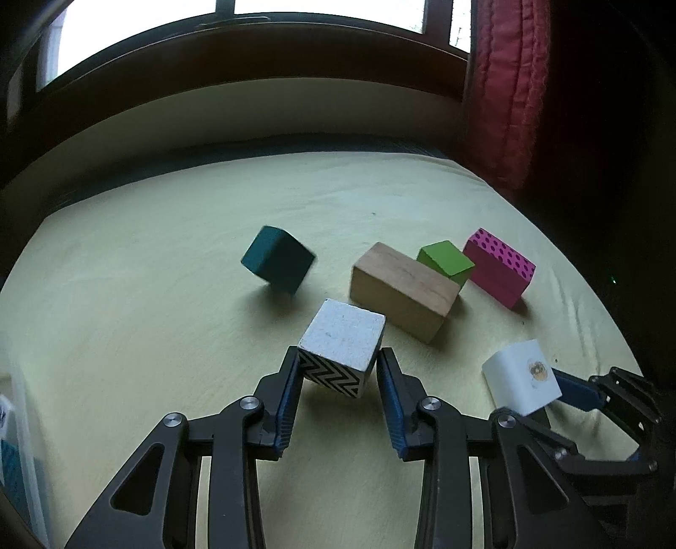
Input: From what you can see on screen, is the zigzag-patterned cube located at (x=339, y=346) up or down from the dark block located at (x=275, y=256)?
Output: down
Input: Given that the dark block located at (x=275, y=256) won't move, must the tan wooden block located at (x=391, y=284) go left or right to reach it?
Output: left
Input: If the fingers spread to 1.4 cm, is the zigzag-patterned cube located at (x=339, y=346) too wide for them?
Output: yes
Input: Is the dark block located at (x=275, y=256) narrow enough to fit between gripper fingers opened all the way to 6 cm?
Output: yes
